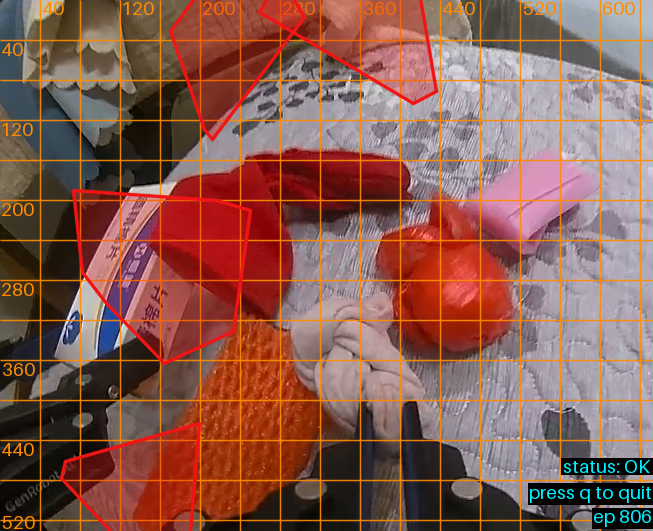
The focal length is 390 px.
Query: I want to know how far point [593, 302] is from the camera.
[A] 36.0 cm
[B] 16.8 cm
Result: [B] 16.8 cm
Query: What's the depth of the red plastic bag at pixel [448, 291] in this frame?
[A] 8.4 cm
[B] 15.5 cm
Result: [B] 15.5 cm
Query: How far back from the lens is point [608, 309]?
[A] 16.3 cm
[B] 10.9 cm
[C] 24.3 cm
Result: [A] 16.3 cm
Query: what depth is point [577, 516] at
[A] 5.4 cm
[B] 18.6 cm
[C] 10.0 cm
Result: [A] 5.4 cm
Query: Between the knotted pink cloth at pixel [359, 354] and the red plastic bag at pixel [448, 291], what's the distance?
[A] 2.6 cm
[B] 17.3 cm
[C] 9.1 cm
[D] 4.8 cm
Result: [D] 4.8 cm
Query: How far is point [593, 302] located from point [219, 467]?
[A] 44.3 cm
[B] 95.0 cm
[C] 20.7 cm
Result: [C] 20.7 cm
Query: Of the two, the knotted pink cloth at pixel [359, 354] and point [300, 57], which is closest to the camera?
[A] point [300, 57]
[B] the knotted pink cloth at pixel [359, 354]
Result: [B] the knotted pink cloth at pixel [359, 354]
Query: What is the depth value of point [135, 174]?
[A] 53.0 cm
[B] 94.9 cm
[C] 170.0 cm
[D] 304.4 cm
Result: [A] 53.0 cm
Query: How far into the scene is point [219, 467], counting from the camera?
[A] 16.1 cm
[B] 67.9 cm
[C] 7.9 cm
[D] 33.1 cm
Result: [A] 16.1 cm
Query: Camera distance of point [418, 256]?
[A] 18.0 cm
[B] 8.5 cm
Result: [A] 18.0 cm
